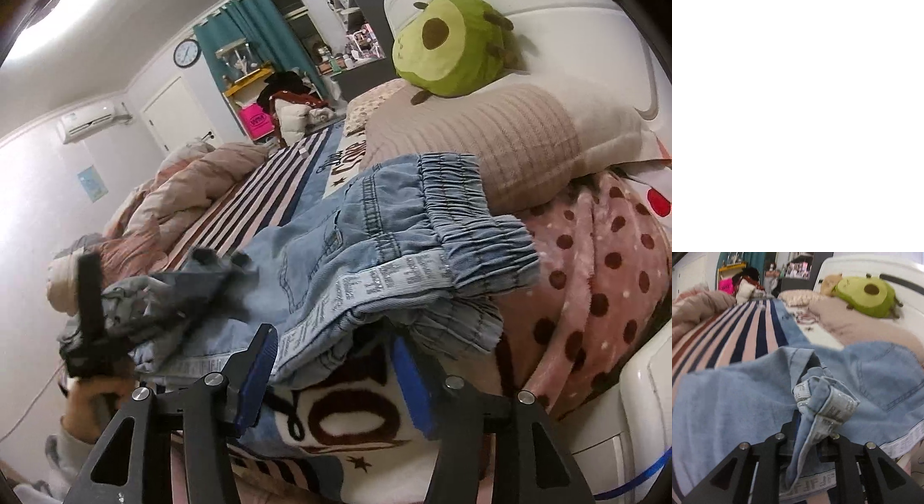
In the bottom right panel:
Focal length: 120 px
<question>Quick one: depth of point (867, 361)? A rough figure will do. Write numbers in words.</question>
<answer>eight inches</answer>
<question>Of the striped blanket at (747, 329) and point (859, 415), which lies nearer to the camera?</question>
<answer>point (859, 415)</answer>
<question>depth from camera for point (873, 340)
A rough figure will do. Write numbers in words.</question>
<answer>ten inches</answer>
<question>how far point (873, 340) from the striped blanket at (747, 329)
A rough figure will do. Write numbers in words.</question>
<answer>seventeen inches</answer>
